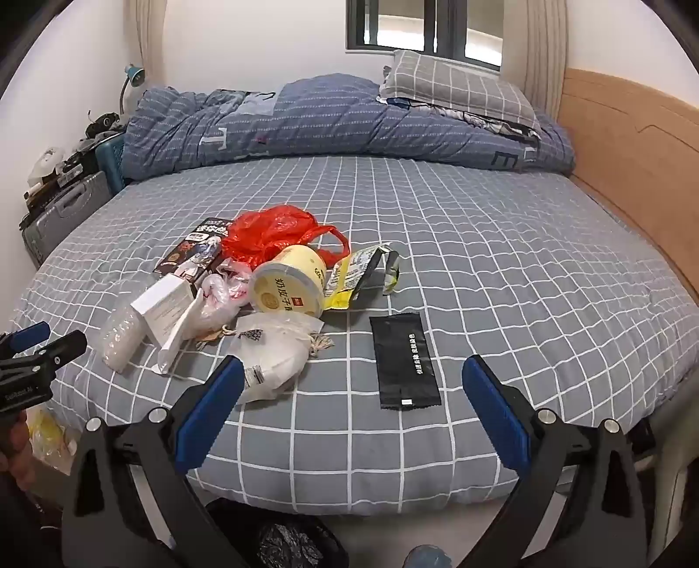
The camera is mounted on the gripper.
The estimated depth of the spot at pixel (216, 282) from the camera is 28cm.
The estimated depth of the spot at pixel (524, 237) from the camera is 46cm.
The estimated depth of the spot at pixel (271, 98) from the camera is 78cm.
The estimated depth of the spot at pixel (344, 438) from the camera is 20cm.
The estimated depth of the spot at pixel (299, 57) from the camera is 88cm.
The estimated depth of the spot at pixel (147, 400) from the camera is 21cm.
